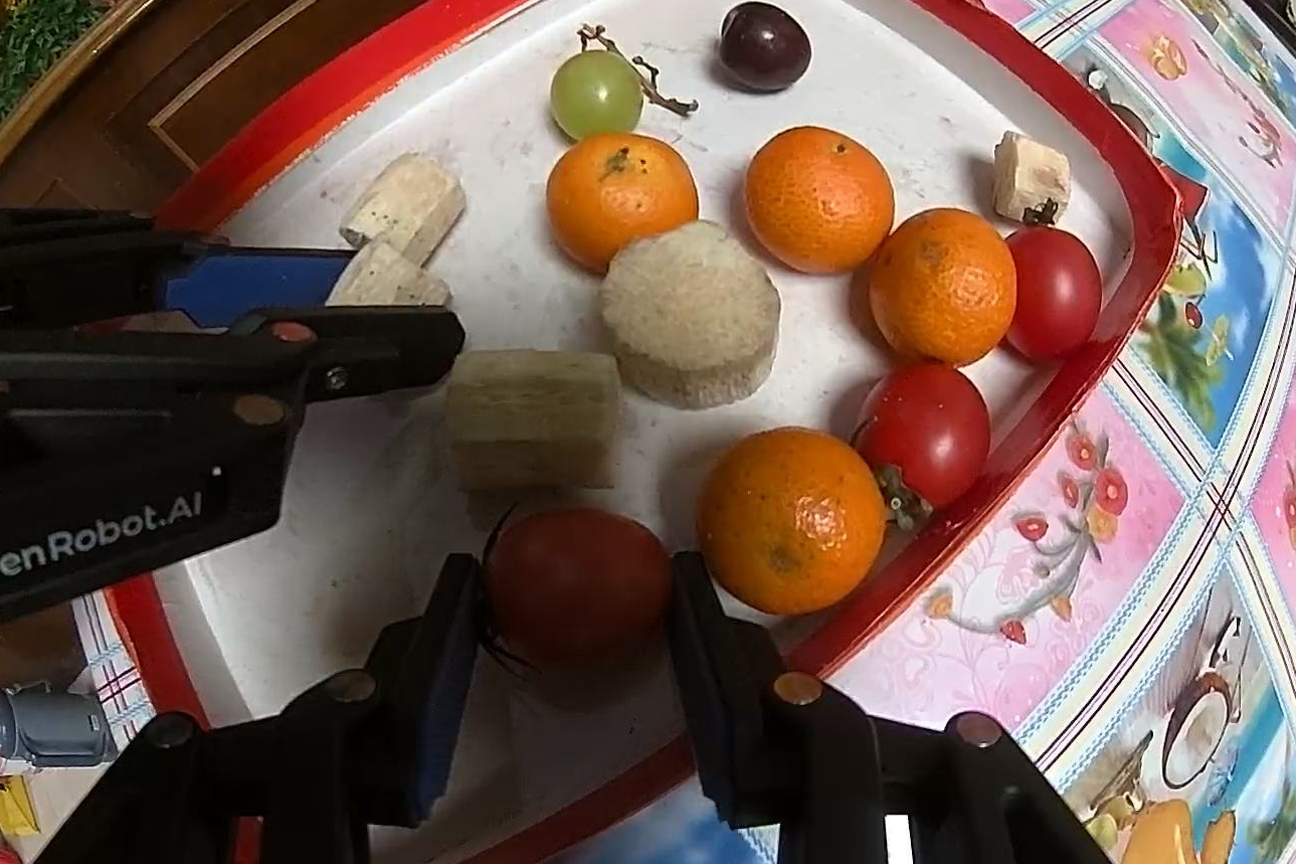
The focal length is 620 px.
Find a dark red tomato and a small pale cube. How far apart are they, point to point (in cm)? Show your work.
Dark red tomato: at (577, 580), depth ≈ 10.1 cm
Small pale cube: at (1032, 178), depth ≈ 11.5 cm
Difference in the image plane ≈ 14.5 cm
Depth difference = 11.5 - 10.1 = 1.4 cm
Total distance = √(difference in the image plane² + depth difference²) = √(14.5² + 1.4²) = 14.6 cm
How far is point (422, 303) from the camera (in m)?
0.14
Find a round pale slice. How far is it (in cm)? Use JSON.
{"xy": [692, 314], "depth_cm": 11.3}
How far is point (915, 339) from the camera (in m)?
0.11
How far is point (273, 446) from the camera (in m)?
0.07
